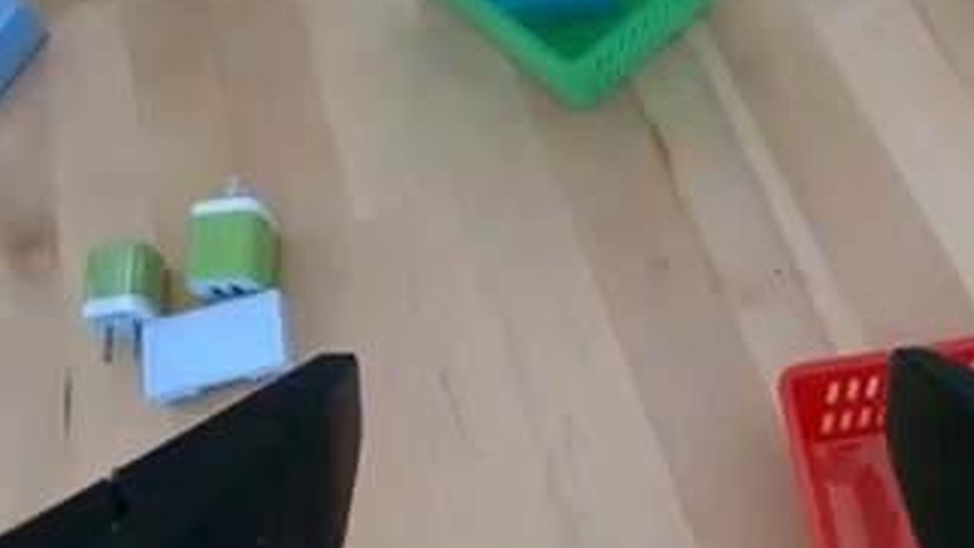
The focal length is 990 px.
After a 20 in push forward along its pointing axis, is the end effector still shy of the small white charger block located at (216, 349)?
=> no
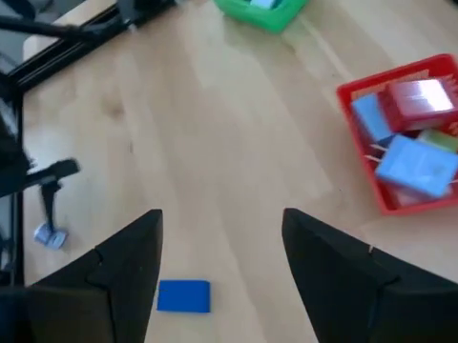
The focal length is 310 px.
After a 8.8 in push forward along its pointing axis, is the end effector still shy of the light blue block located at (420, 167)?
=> no
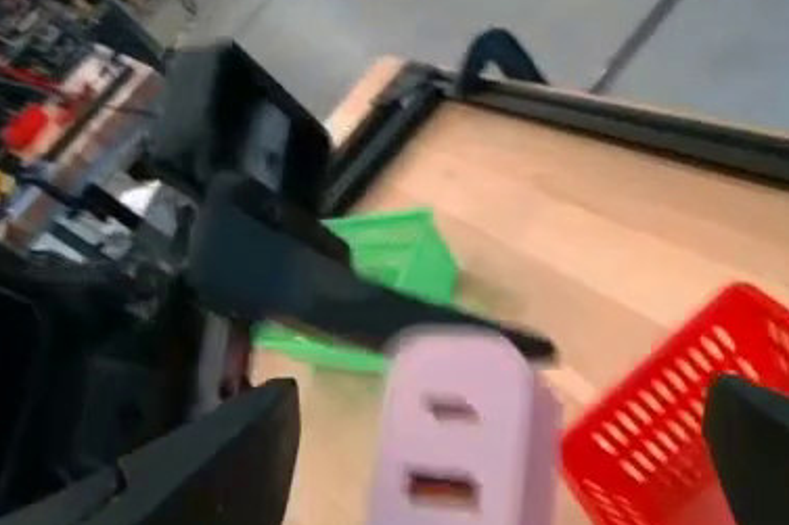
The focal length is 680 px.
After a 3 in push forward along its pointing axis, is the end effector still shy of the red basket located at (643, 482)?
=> yes
